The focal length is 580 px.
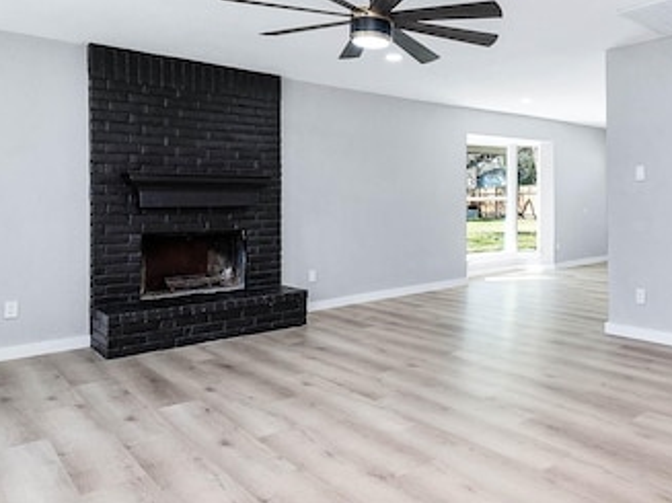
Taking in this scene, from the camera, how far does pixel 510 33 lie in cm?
411

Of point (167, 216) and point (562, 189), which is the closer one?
point (167, 216)

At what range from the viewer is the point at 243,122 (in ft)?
18.9

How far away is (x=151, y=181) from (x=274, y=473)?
322 centimetres

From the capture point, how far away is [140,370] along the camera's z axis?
4.39m

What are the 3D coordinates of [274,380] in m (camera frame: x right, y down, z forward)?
(-0.36, 0.82, 3.97)

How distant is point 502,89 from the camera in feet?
20.4

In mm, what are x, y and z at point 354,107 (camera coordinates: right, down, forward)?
(244, -1649, 6527)

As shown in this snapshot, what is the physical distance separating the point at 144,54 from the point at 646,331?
4807mm

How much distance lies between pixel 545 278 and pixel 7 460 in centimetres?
658

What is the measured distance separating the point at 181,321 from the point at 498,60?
138 inches

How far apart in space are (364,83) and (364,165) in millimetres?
965

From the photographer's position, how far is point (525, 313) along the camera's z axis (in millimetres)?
5725

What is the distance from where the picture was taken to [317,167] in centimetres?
631

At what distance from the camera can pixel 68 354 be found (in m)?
4.99

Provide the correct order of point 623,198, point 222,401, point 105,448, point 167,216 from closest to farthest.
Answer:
point 105,448
point 222,401
point 623,198
point 167,216

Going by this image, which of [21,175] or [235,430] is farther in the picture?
[21,175]

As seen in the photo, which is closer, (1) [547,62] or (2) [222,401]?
(2) [222,401]

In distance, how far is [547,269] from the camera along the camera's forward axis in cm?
861

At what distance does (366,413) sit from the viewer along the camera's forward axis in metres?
3.28

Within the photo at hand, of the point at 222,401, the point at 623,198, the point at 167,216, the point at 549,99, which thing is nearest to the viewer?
the point at 222,401

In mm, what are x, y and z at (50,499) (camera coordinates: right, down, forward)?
(-1080, 957, 2601)

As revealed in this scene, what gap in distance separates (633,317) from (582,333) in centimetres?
46
